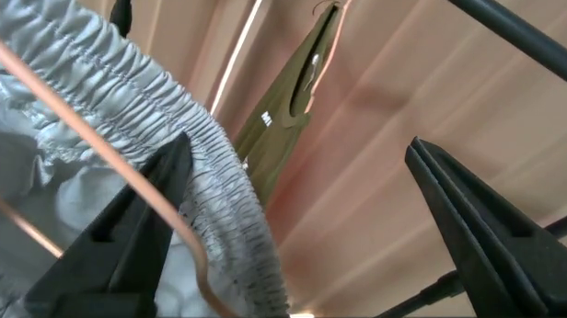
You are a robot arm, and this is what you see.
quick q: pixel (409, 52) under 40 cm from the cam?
no
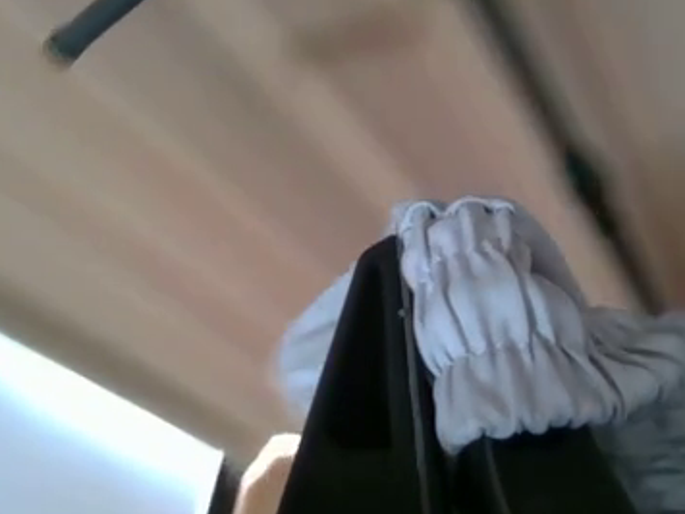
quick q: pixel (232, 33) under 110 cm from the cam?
yes
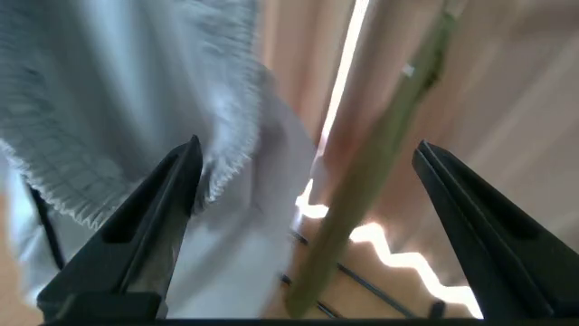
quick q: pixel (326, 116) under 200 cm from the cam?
yes
